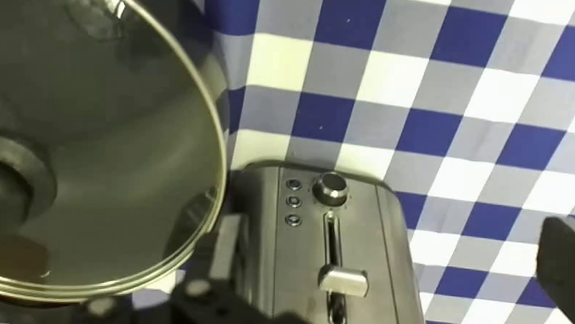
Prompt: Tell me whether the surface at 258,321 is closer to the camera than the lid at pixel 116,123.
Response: yes

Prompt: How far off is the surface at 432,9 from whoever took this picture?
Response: roughly 0.372 m

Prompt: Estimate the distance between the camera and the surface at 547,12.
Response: roughly 0.373 m

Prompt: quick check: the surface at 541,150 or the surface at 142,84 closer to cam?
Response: the surface at 142,84

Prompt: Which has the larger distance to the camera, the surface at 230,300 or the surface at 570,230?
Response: the surface at 570,230

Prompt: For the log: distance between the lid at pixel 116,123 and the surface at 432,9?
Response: roughly 0.226 m

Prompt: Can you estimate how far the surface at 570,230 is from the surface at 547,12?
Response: roughly 0.282 m

